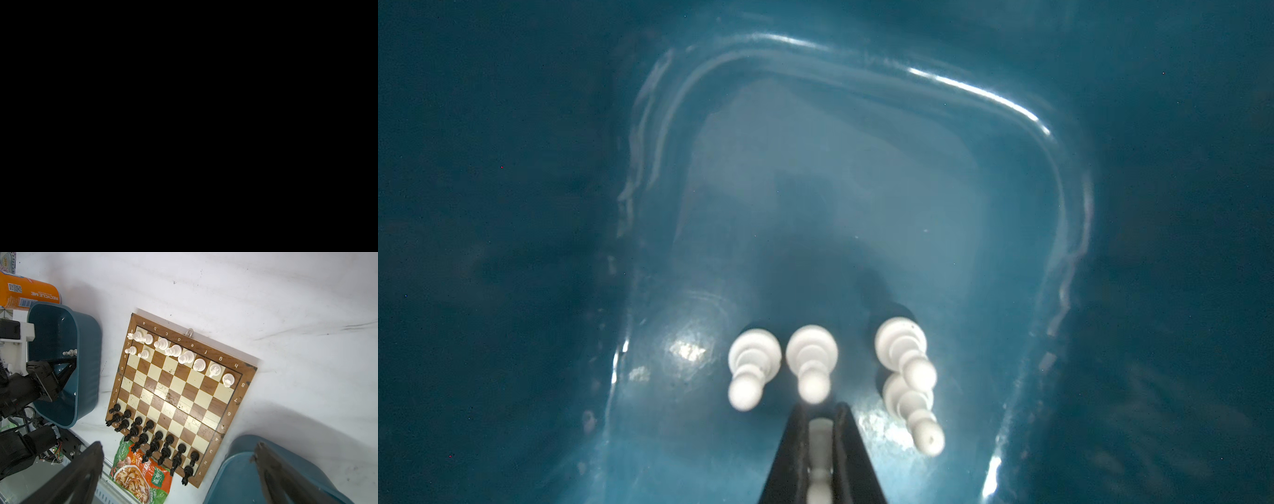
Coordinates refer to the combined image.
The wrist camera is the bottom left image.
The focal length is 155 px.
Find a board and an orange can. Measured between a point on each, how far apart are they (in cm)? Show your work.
Board: pixel (172, 396), depth ≈ 28.9 cm
Orange can: pixel (24, 293), depth ≈ 31.4 cm
Gap across the image ≈ 35.6 cm
Depth gap = 31.4 − 28.9 = 2.5 cm
Total distance = √(gap across the image² + depth gap²) = √(35.6² + 2.5²) = 35.7 cm
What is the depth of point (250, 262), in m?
0.231
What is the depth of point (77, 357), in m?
0.296
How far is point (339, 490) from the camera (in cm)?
22.5
